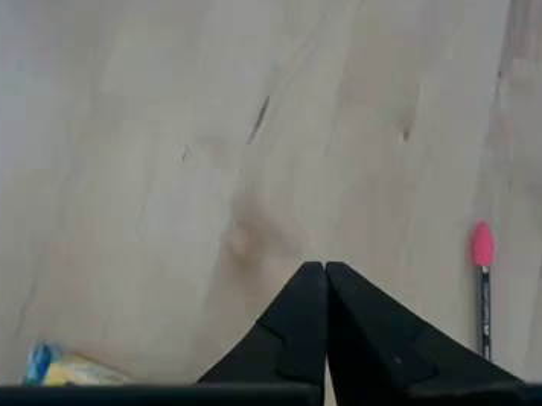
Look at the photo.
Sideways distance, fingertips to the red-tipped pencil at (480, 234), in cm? 11.1 cm right
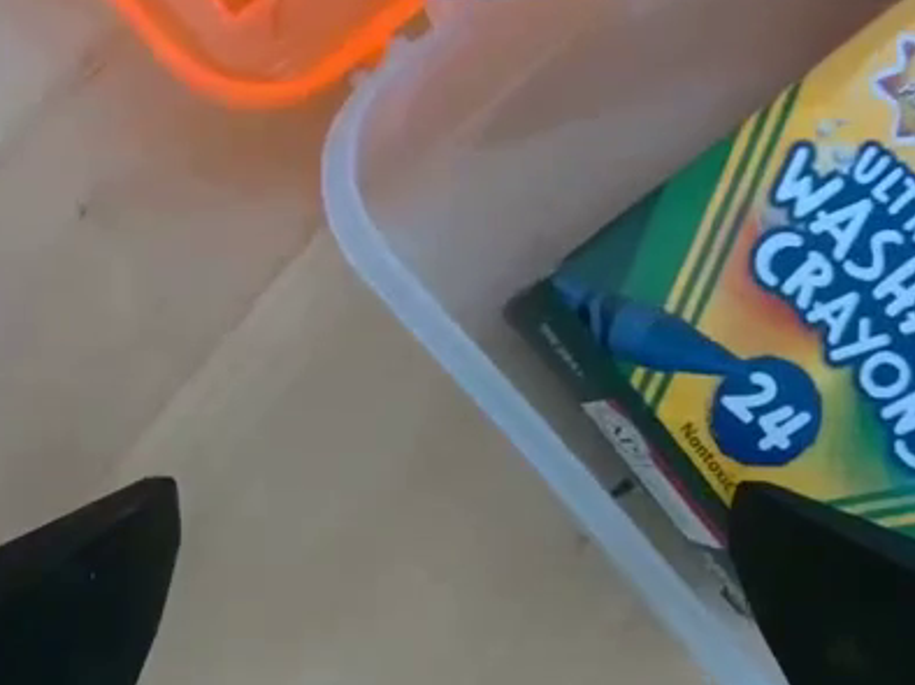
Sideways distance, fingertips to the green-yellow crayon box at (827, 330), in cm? 5.4 cm right
